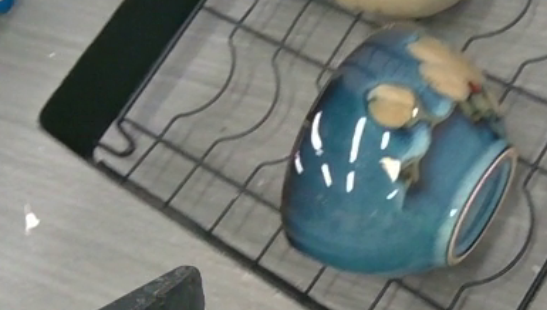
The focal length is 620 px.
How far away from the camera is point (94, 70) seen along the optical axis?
1.284ft

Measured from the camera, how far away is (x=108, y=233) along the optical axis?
425 mm

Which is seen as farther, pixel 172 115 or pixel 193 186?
pixel 172 115

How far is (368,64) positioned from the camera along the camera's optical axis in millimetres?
247

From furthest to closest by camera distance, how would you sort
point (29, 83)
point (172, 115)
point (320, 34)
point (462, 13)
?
point (29, 83) → point (172, 115) → point (320, 34) → point (462, 13)

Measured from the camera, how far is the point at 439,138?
23.6 cm

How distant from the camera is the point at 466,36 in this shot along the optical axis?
0.38 m

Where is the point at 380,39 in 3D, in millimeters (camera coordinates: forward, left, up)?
(255, -45, 48)

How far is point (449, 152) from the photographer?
0.24 meters

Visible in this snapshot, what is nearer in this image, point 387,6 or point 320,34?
point 387,6

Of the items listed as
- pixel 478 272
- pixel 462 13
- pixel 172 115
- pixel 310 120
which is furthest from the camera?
pixel 172 115

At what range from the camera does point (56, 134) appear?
0.39 metres

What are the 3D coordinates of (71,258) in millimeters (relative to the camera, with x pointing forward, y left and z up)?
(428, 128, -69)

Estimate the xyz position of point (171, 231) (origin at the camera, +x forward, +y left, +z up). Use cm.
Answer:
(40.9, 6.3, -4.9)

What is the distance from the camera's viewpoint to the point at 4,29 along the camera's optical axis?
0.53 m

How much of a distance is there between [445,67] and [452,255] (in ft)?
0.26

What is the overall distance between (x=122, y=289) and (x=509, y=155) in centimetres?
26.0

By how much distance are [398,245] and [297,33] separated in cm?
21.1

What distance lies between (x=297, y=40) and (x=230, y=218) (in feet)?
0.41

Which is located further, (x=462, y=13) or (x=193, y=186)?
(x=193, y=186)

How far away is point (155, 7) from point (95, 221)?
5.64 inches

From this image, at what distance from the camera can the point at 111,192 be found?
0.43 metres

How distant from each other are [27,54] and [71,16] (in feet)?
0.14
